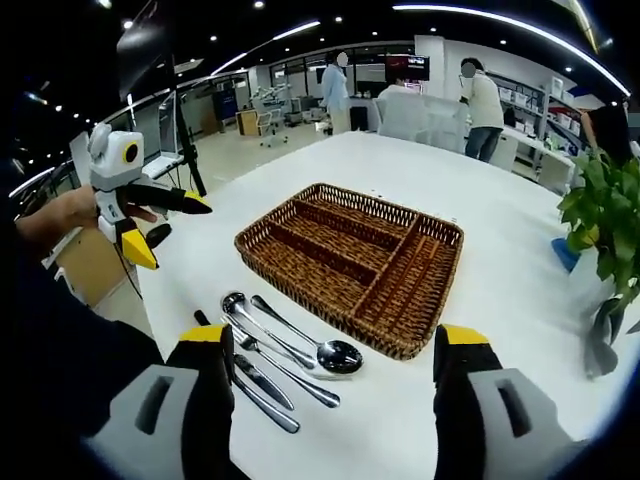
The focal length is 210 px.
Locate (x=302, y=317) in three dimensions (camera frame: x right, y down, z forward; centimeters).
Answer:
(-4.3, 12.4, 29.0)

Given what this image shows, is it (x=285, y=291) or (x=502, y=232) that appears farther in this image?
(x=502, y=232)

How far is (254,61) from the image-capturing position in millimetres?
4505

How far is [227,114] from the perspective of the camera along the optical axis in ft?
16.298

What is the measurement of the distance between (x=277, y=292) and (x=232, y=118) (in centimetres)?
662.3

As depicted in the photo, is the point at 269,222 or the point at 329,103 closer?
the point at 269,222

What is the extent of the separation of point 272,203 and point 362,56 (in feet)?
17.144

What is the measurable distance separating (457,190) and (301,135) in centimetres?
394.6

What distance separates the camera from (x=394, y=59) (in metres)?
2.041

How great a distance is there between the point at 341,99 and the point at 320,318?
2686 mm

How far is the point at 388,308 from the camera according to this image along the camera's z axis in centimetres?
28.5

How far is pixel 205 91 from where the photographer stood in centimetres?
429.5

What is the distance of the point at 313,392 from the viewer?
20.3cm

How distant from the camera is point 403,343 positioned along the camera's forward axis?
0.654 feet

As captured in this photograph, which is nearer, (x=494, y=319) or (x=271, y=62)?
(x=494, y=319)

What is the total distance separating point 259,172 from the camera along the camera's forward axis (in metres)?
0.725

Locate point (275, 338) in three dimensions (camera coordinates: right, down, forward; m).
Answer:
(-0.079, 0.149, 0.264)
